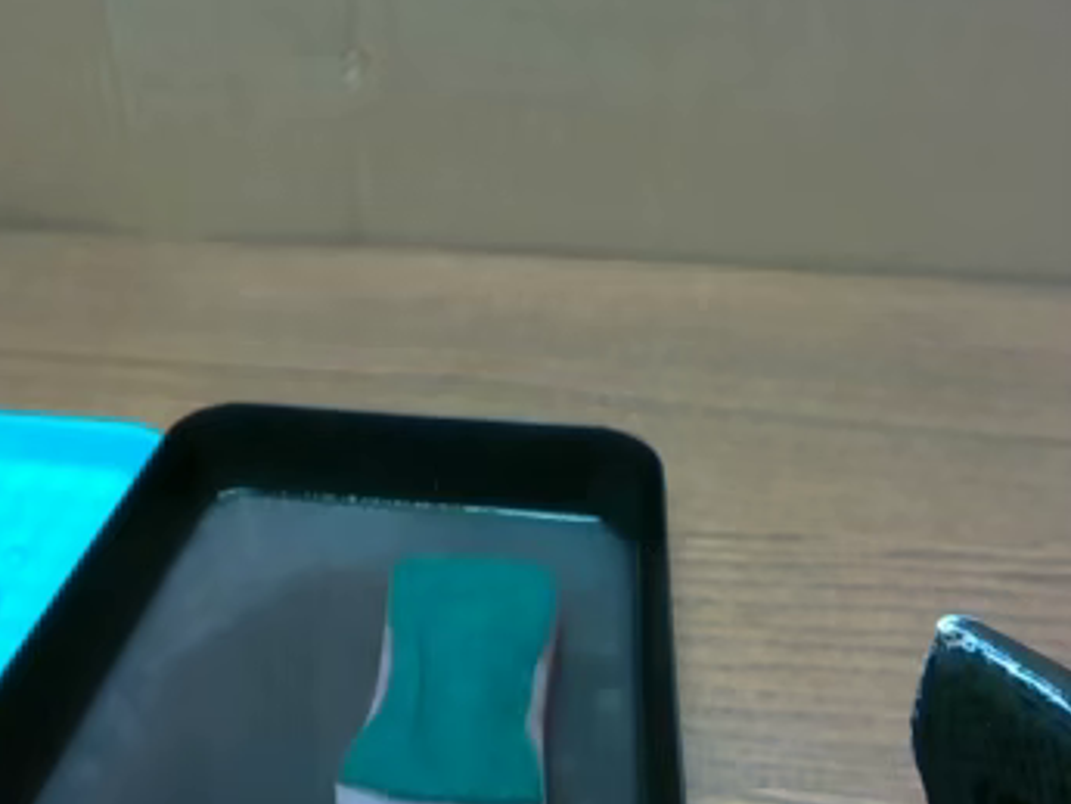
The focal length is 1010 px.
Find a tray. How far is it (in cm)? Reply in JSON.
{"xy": [159, 737], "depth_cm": 30.6}
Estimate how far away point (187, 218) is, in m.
0.671
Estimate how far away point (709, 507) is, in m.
0.403
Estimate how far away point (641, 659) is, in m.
0.325
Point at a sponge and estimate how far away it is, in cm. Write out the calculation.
Location: (442, 790)
Edge pixels: (372, 705), (542, 714)
Size in the image = sqrt((542 - 372)^2 + (714 - 705)^2) = 170 px
Actual size: about 4.7 cm
Depth = focal length * actual size / size in the image = 1010 * 4.7 / 170 = 27.9 cm
